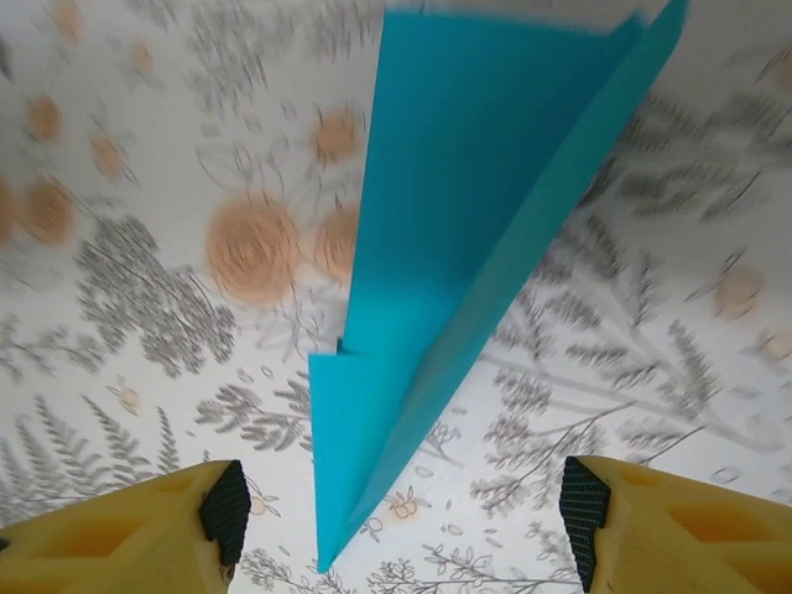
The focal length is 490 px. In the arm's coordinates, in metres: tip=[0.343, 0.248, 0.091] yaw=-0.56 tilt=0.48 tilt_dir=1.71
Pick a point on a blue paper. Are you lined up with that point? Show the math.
Blue paper: at (499, 116)
Spot straight below the gripper: (473, 383)
Gap right in the image ≈ 0.009 m
Gap up in the image ≈ 0.087 m
Image right, in the arm's axes = (cos(yaw), sin(yaw)) = (cos(-0.56), sin(-0.56)) = (0.847, -0.531)
Image up, in the arm's axes = (-sin(yaw), cos(yaw)) = (0.531, 0.847)
Move = gap right × image right + gap up × image up = 0.009 × (0.847, -0.531) + 0.087 × (0.531, 0.847) = (0.054, 0.069) m
New position = tip + move = (0.343, 0.248) + (0.054, 0.069) = (0.397, 0.317) m
Distance to move = √(0.054² + 0.069²) = 0.088 m
Lined up (within 0.02 m)? 0.088 ≥ 0.02, so no
